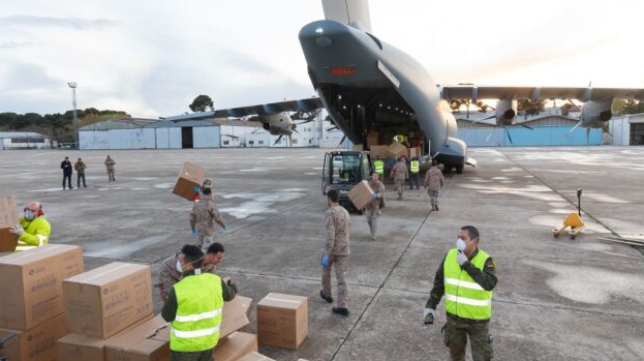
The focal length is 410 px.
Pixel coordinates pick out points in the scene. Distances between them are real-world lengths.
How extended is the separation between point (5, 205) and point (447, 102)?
22.3 m

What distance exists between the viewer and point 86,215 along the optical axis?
13.5 meters

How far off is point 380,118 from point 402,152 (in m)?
4.84

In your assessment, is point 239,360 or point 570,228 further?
point 570,228

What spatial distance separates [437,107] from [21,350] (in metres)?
19.7

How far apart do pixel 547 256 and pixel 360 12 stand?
12528mm

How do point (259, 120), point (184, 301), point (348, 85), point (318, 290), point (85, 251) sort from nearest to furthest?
1. point (184, 301)
2. point (318, 290)
3. point (85, 251)
4. point (348, 85)
5. point (259, 120)

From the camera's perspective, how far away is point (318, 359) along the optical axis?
4702 millimetres

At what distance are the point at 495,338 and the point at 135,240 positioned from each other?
8417 millimetres

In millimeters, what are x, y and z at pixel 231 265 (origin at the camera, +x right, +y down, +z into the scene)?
(-1792, 1667, 8072)

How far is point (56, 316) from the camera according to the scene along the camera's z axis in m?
4.26

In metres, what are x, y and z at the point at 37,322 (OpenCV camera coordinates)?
(-2.82, 1.40, 4.04)

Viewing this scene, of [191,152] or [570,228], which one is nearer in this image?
[570,228]

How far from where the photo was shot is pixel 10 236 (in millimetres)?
5853

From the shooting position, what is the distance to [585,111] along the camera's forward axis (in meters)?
22.6

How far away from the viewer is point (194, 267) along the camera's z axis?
351 cm

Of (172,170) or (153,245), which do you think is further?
(172,170)

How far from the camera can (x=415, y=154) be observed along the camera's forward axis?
19891mm

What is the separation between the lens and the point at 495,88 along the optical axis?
74.0ft

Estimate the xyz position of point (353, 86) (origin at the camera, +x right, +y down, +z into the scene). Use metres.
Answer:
(1.31, -4.00, 17.48)

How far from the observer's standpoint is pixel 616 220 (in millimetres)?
11753

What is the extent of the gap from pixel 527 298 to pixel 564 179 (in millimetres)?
18177

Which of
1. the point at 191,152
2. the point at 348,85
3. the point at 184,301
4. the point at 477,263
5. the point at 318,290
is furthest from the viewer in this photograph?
the point at 191,152
